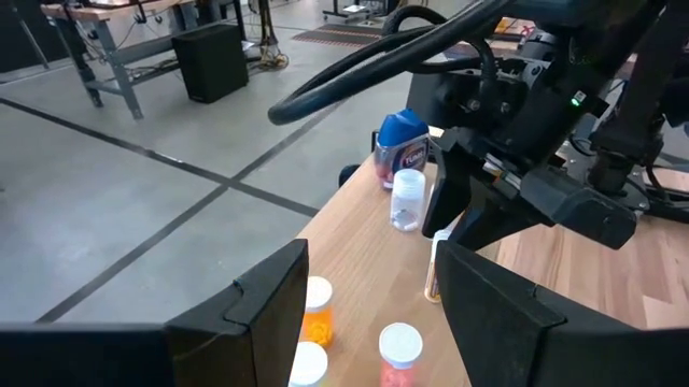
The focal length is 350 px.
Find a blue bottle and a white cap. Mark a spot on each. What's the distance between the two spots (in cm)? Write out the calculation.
Blue bottle: at (401, 154), depth ≈ 40.1 cm
White cap: at (401, 342), depth ≈ 21.0 cm
Difference in the image plane ≈ 14.0 cm
Depth difference = 40.1 - 21.0 = 19.1 cm
Distance = √(difference in the image plane² + depth difference²) = √(14.0² + 19.1²) = 23.7 cm
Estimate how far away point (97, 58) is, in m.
2.954
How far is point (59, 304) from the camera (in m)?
1.517
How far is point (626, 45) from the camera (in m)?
0.189
